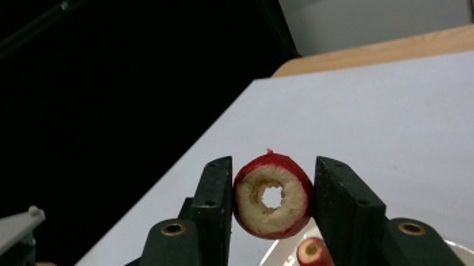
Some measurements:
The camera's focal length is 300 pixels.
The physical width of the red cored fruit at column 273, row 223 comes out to 23 mm.
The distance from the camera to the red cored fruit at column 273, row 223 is 88 mm.
